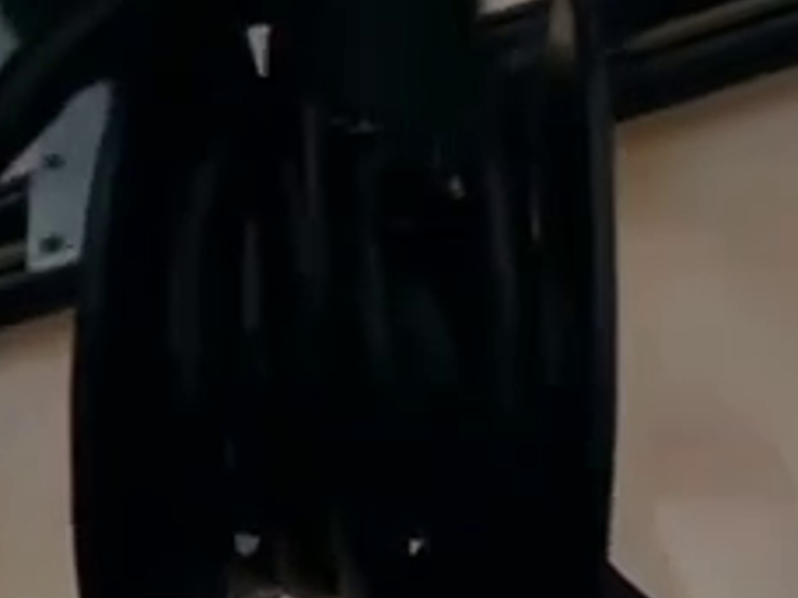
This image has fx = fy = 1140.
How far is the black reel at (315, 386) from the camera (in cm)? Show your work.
True size ≈ 4.3 cm
Edges: (75, 386), (614, 386)
Apparent size = 614 - 75 = 539 px
Distance from the camera = focal length × true size / apparent size = 1140 × 4.3 / 539 = 9.1 cm
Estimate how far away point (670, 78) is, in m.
0.44
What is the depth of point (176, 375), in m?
0.10
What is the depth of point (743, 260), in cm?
38.6
